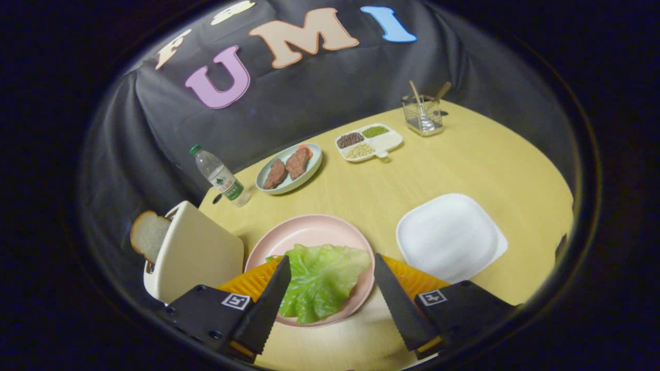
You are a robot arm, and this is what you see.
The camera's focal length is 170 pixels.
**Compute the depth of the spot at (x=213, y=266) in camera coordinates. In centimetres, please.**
20.0 centimetres

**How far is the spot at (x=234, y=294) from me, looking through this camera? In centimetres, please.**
6.3 centimetres

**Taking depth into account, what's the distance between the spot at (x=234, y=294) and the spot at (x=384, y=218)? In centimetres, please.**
24.5 centimetres

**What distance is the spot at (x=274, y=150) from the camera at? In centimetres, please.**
76.1 centimetres

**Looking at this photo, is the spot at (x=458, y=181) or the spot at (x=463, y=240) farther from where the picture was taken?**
the spot at (x=458, y=181)

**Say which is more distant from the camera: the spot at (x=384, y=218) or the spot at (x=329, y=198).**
the spot at (x=329, y=198)

